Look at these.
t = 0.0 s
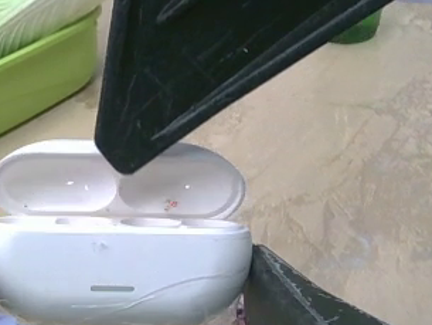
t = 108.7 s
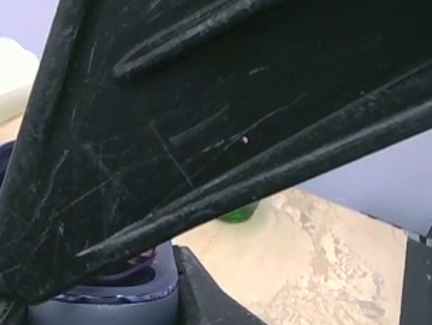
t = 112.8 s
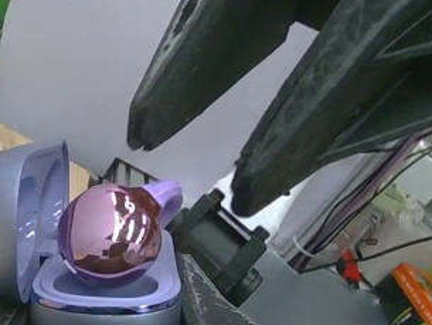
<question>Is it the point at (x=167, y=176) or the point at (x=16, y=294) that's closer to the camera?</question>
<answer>point at (x=16, y=294)</answer>
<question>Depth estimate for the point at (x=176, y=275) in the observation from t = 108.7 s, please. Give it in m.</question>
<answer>0.102</answer>
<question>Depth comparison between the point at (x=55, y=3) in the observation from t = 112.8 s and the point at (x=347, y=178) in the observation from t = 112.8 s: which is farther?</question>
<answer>point at (x=347, y=178) in the observation from t = 112.8 s</answer>
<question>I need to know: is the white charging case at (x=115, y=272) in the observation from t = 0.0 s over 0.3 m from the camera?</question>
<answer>No</answer>
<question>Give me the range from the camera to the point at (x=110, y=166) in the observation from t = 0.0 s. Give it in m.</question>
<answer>0.135</answer>
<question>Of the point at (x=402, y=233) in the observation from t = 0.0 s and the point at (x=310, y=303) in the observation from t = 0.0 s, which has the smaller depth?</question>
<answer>point at (x=310, y=303) in the observation from t = 0.0 s</answer>
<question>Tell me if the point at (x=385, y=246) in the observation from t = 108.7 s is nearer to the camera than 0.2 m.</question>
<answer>No</answer>
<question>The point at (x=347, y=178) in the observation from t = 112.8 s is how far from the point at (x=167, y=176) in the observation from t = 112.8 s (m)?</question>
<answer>0.250</answer>
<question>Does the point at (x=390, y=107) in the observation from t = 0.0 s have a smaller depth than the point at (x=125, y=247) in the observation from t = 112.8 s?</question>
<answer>No</answer>
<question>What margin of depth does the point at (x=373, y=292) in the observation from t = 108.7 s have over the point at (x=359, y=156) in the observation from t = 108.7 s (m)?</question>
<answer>0.459</answer>
